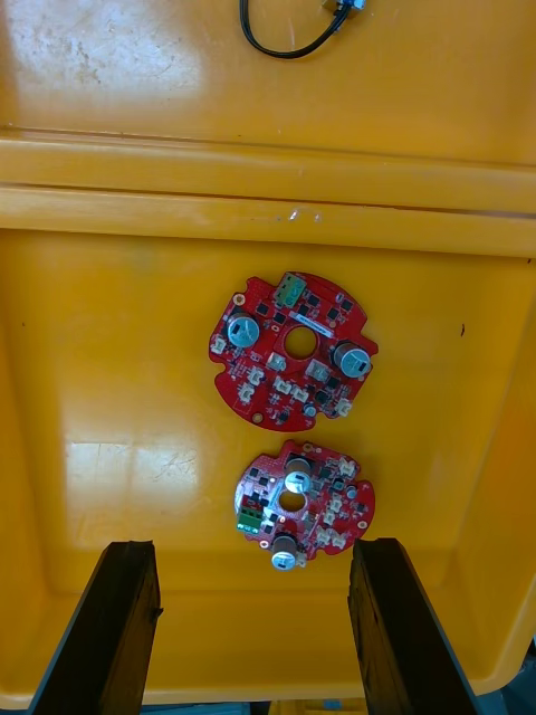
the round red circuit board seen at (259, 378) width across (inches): 4
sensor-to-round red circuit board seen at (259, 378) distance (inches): 10
